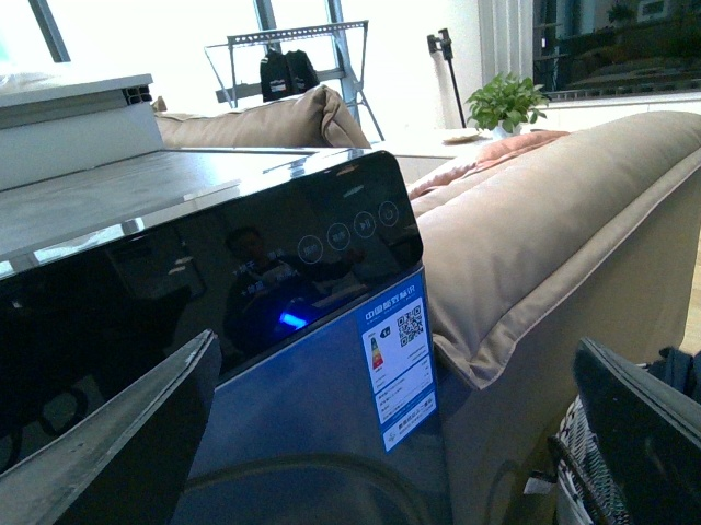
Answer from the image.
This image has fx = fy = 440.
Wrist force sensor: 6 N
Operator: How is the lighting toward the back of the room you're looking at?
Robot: It is very bright, with the window area washed out.
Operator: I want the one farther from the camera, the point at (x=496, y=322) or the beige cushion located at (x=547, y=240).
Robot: beige cushion located at (x=547, y=240)
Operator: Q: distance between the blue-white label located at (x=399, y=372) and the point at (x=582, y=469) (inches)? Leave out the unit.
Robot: 13.2
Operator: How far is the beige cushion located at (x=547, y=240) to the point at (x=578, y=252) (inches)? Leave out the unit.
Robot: 2.7
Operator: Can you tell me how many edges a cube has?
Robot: Twelve edges
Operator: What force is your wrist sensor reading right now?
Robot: The wrist sensor reads 6 N.
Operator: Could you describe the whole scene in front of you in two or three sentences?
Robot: A dark, glossy appliance with a row of round touch icons and an energy label stands close to me, right beside a beige sofa. Behind them are a leafy green plant, a metal rack with dark items hanging from it, and bright windows. Two dark gripper fingers reach in from the lower left and right.
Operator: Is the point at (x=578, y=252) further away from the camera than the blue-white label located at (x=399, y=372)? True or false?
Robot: True
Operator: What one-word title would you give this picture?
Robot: Appliance
